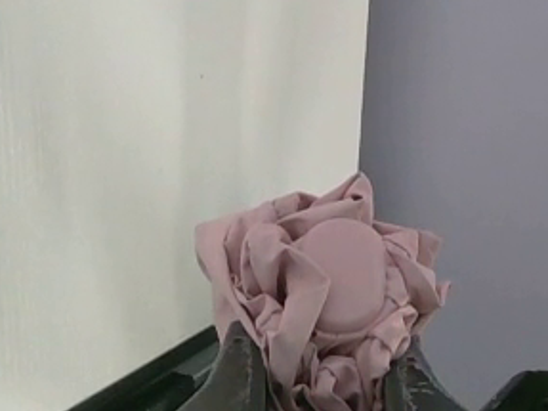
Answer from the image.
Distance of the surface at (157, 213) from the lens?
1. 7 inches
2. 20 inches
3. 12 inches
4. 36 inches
2. 20 inches
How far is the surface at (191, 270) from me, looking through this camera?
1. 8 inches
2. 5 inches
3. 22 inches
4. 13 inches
3. 22 inches
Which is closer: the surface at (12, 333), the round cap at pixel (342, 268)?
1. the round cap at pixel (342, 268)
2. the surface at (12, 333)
1. the round cap at pixel (342, 268)
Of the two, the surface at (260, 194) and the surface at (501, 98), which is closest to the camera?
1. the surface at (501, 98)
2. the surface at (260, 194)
2. the surface at (260, 194)
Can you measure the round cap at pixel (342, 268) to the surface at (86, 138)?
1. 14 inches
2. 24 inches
1. 14 inches
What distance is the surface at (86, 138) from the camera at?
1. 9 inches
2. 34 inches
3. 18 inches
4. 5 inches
3. 18 inches
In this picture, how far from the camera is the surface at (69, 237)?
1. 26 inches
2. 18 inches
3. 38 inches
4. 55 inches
2. 18 inches
